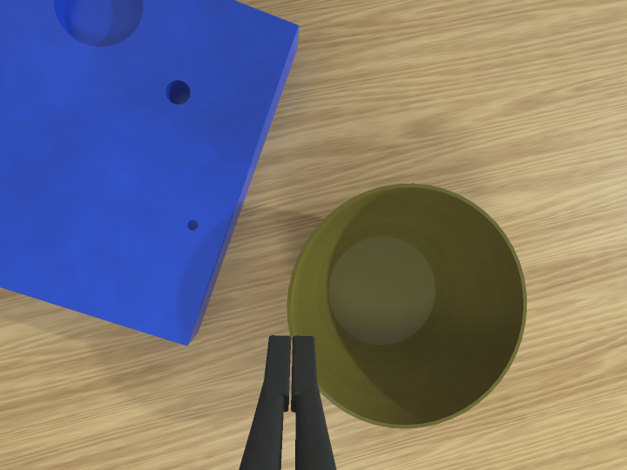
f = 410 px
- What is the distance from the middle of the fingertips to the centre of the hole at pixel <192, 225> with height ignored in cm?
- roughly 6.7 centimeters
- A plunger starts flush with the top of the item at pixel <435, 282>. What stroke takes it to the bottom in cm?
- roughly 5.3 centimeters
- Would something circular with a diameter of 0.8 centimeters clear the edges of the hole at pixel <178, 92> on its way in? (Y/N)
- Y
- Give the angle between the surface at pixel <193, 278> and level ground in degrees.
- roughly 0 deg
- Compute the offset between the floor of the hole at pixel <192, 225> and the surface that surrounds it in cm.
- roughly 0.4 centimeters
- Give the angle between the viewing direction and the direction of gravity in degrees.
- roughly 5 deg
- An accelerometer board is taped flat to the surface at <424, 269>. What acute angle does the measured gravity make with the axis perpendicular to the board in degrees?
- roughly 0 deg
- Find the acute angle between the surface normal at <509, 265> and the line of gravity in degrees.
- roughly 83 deg
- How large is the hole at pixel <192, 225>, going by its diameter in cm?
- roughly 0.6 centimeters
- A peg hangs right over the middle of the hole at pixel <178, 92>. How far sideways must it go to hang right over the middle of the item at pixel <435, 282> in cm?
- roughly 16.1 centimeters
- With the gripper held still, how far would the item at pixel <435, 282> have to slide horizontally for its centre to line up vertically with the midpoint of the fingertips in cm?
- roughly 5.9 centimeters
